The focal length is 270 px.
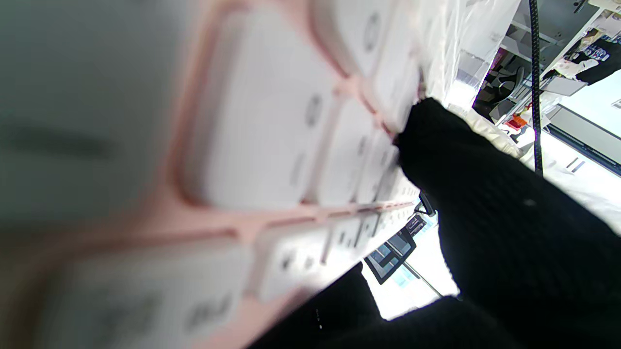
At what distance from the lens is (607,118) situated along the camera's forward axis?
2.21m

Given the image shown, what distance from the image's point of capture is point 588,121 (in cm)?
232.7

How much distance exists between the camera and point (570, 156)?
2.45 metres

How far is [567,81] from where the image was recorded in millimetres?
1777

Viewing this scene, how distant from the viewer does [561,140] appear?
2.50 m

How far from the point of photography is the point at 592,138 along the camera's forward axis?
7.680ft
